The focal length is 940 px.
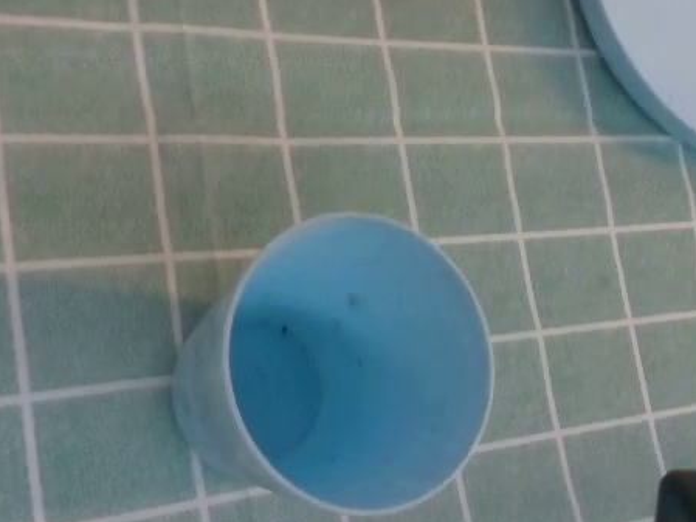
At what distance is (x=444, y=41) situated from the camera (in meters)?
0.38

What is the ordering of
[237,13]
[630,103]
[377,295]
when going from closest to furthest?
[377,295]
[237,13]
[630,103]

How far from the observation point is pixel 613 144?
1.320 feet

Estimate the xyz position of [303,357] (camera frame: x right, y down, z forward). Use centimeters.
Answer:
(-1.5, 3.2, 31.7)

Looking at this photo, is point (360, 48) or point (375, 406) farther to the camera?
point (360, 48)

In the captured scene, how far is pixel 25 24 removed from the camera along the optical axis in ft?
1.01

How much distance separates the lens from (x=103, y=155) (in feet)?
1.01

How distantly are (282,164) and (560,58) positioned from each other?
0.459ft

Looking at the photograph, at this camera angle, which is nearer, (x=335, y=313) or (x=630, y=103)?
(x=335, y=313)

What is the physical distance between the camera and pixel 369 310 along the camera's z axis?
0.954ft

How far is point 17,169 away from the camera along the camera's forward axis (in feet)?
0.97

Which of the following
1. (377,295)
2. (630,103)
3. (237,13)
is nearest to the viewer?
(377,295)

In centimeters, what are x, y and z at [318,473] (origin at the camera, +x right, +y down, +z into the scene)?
(-0.9, 6.5, 28.8)

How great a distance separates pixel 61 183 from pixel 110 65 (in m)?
0.04

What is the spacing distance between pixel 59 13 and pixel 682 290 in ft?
0.88

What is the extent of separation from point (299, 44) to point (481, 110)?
78 mm

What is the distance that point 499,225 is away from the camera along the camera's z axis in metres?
0.37

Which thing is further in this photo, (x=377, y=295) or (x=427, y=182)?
(x=427, y=182)

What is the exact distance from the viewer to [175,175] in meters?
0.32

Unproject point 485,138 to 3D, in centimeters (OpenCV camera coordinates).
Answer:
(5.4, -4.8, 37.4)

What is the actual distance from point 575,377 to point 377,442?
115 mm

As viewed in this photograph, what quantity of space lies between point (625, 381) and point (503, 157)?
103 millimetres

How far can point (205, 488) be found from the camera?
0.971ft
